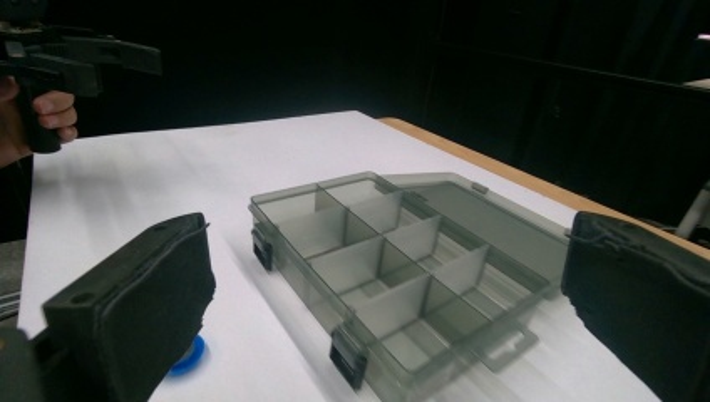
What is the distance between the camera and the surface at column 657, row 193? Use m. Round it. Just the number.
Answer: 1.64
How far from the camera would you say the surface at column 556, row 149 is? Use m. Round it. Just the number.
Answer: 1.64
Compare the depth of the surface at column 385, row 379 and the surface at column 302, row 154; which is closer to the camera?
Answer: surface at column 385, row 379
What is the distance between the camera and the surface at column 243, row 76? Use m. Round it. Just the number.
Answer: 0.96
